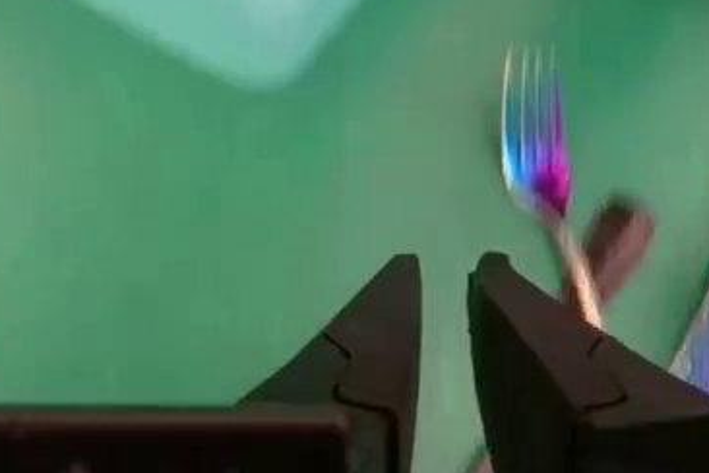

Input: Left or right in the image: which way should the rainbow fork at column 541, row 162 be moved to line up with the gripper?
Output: Left.
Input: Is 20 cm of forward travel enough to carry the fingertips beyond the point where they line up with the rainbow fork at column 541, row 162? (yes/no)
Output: Yes.
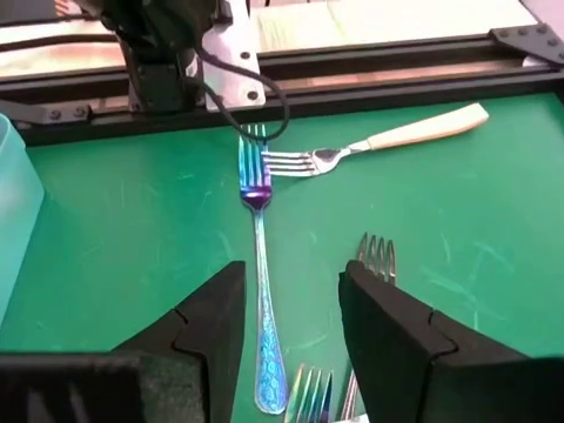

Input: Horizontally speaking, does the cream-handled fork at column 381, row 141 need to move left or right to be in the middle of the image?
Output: Left.
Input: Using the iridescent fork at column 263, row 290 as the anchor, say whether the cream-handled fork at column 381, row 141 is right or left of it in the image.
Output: Right.
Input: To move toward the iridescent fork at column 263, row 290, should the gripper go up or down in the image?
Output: Down.
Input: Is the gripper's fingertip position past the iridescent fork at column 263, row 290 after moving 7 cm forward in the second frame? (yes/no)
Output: No.
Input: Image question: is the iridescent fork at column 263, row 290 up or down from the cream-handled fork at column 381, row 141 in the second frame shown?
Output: Down.
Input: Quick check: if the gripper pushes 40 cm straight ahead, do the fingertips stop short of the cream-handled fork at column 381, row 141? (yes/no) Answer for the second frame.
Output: No.
